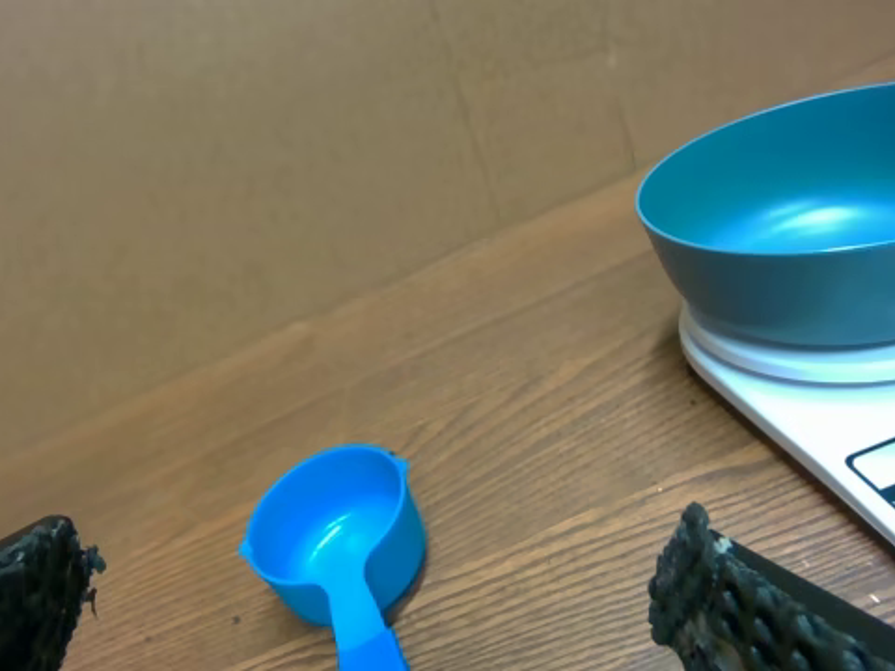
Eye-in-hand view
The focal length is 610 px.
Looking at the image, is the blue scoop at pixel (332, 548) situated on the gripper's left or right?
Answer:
Left.
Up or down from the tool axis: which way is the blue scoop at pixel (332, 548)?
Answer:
Down.
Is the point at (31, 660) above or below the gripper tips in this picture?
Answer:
Below.
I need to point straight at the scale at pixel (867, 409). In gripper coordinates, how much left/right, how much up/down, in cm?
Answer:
Right: 20.5cm, then down: 6.7cm.
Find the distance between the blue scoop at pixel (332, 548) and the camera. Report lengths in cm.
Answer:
33.1cm.
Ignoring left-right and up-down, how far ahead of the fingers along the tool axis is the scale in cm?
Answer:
14.4cm.
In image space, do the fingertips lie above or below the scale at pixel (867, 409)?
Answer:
Below.
